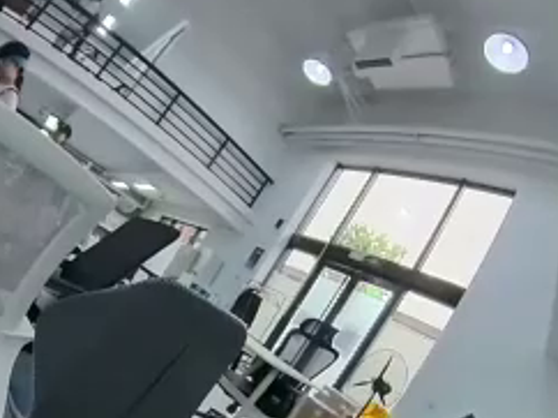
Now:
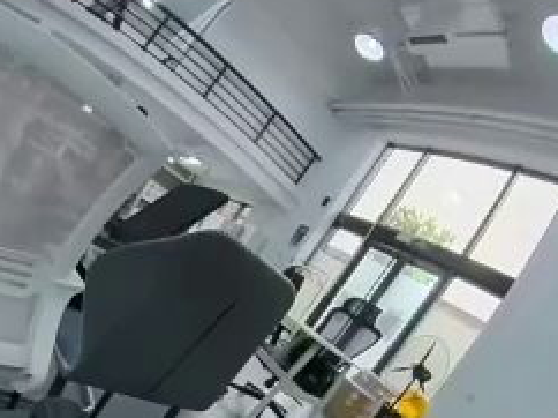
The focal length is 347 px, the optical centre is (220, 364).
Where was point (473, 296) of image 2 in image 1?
[427, 308]
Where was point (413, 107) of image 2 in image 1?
[361, 128]
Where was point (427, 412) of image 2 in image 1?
out of view
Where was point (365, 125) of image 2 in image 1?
[315, 148]
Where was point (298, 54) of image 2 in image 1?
[249, 80]
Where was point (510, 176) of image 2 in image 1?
[456, 190]
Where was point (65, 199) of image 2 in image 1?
[12, 251]
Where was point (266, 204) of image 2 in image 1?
[221, 228]
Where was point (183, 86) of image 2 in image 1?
[136, 114]
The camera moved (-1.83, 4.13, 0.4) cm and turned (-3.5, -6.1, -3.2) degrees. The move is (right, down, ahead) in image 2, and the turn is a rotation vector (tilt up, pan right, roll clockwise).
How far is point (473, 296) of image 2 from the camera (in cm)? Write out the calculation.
Same point in image 1: (427, 308)
Lens distortion: too large to triangulate
Depth ≈ 385.0 cm
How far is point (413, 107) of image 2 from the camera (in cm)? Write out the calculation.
Same point in image 1: (361, 128)
Lens distortion: too large to triangulate
Depth ≈ 424.4 cm
